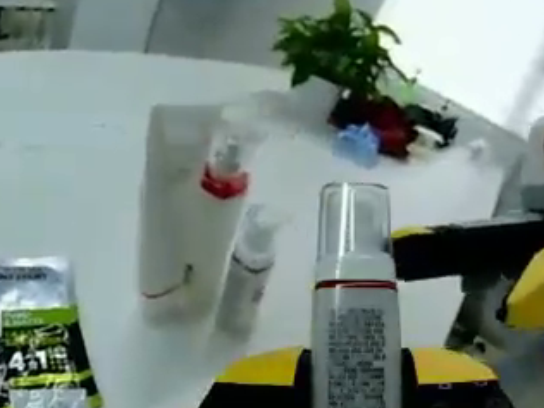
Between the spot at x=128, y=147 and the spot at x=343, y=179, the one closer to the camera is the spot at x=128, y=147.
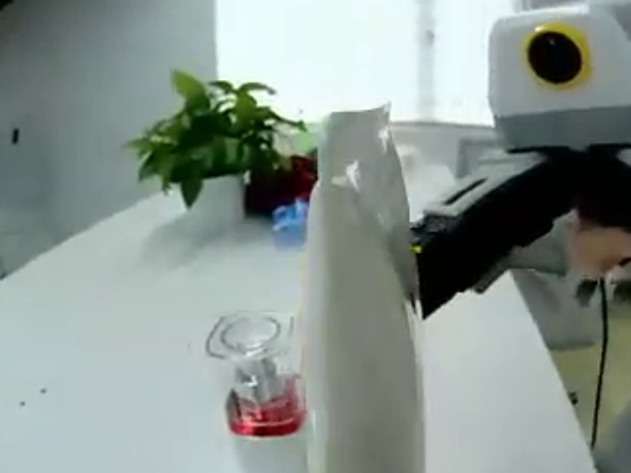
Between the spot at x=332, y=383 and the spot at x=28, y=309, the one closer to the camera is the spot at x=332, y=383.
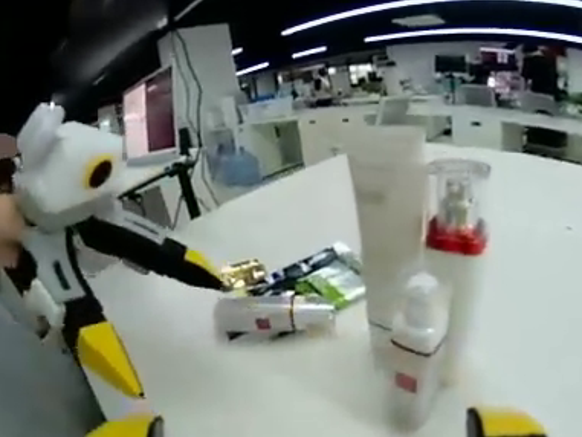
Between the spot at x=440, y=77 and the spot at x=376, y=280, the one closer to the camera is the spot at x=376, y=280.
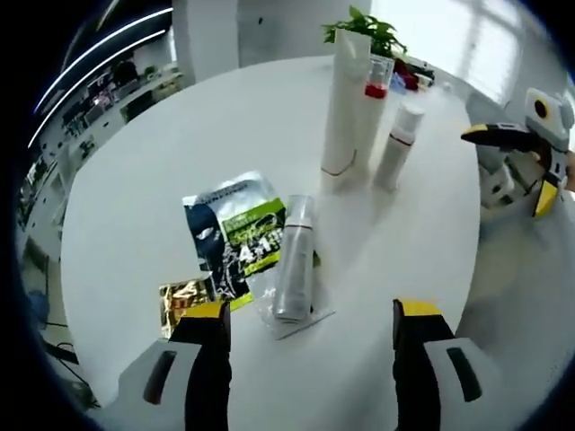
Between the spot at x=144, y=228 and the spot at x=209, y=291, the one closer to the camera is the spot at x=209, y=291.
